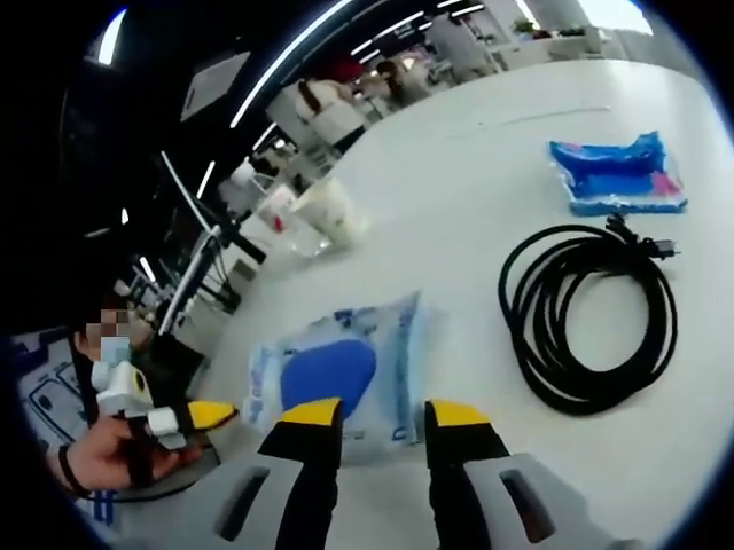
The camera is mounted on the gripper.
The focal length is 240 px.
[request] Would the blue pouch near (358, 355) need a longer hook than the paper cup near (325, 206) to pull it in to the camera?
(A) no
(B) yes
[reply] A
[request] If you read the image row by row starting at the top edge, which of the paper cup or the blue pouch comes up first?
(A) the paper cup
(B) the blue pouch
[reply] A
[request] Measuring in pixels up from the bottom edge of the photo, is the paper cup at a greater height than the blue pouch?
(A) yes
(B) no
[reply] A
